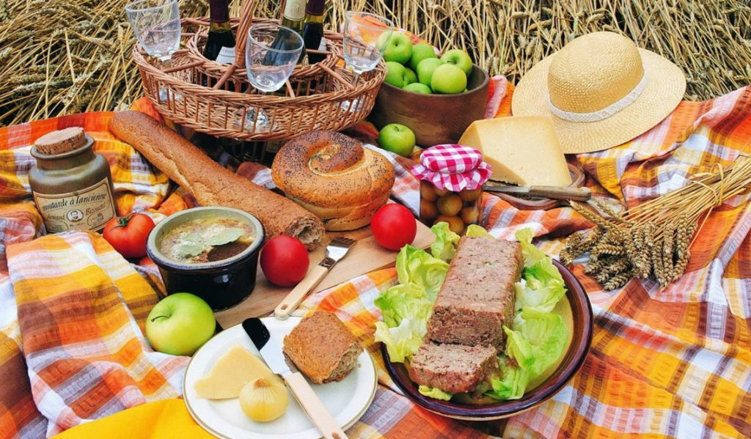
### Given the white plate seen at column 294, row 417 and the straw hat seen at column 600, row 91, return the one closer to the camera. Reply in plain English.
Looking at the white plate seen at column 294, row 417 and the straw hat seen at column 600, row 91, what sits nearer the lens is the white plate.

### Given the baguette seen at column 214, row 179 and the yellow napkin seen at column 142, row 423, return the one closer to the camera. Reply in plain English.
Looking at the baguette seen at column 214, row 179 and the yellow napkin seen at column 142, row 423, what sits nearer the lens is the yellow napkin.

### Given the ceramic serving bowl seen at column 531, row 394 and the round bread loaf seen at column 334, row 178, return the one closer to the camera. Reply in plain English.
Looking at the ceramic serving bowl seen at column 531, row 394 and the round bread loaf seen at column 334, row 178, what sits nearer the lens is the ceramic serving bowl.

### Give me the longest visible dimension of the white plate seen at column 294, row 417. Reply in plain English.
Taking its longest dimension, the white plate seen at column 294, row 417 measures about 8.7 inches.

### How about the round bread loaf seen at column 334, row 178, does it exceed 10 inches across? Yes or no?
no

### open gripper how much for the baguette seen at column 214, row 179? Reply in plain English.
The baguette seen at column 214, row 179 measures 2.7 inches across.

